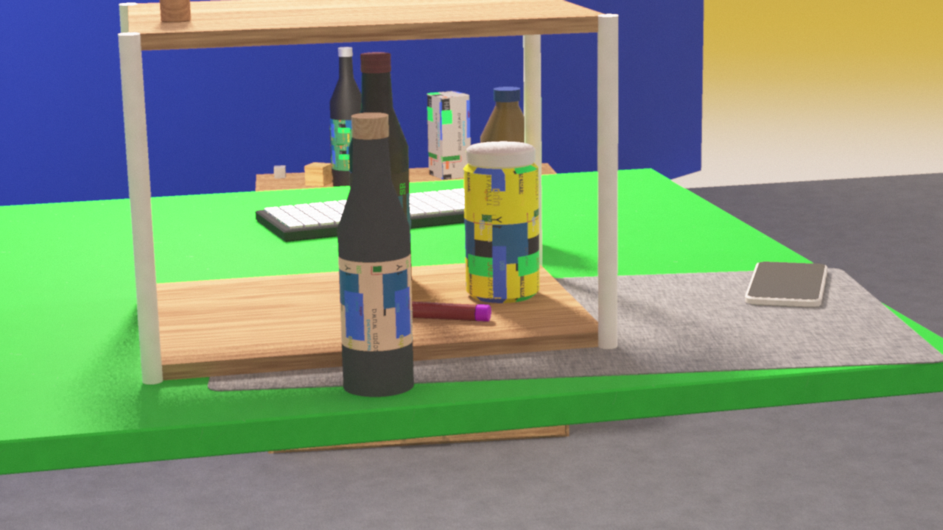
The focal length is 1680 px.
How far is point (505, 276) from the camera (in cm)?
160.7
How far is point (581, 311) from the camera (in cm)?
158.5
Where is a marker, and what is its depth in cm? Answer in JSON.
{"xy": [451, 311], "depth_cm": 155.7}
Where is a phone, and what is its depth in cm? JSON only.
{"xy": [787, 284], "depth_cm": 169.1}
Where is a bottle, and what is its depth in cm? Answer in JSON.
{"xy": [374, 271], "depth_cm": 136.7}
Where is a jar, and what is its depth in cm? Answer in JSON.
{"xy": [502, 222], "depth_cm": 159.4}
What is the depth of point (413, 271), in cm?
174.9
